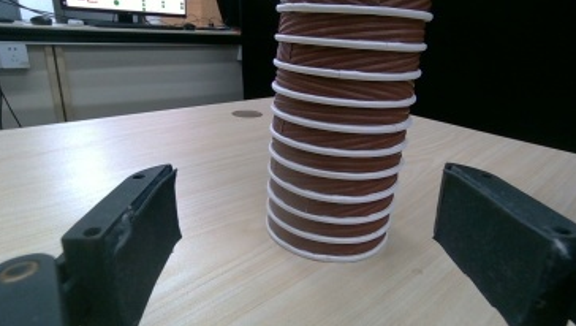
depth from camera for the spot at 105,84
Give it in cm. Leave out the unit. 145.5
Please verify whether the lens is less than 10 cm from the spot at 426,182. No.
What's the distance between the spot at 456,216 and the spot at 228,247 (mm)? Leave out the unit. 158
